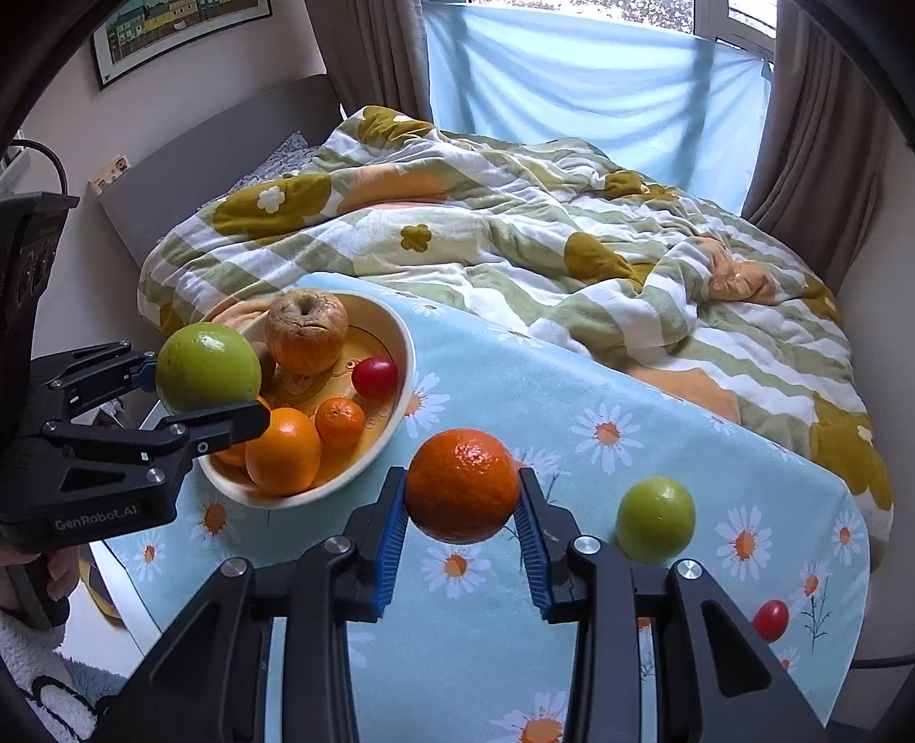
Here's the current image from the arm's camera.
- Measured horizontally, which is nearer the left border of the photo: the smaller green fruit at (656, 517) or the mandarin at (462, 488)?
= the mandarin
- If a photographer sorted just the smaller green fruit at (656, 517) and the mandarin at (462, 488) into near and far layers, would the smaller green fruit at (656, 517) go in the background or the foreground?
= the background
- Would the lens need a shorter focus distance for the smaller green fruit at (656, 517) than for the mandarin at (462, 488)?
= no
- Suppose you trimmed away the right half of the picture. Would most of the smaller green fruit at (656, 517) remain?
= no
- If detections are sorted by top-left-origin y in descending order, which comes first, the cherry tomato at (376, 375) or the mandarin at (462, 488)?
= the mandarin
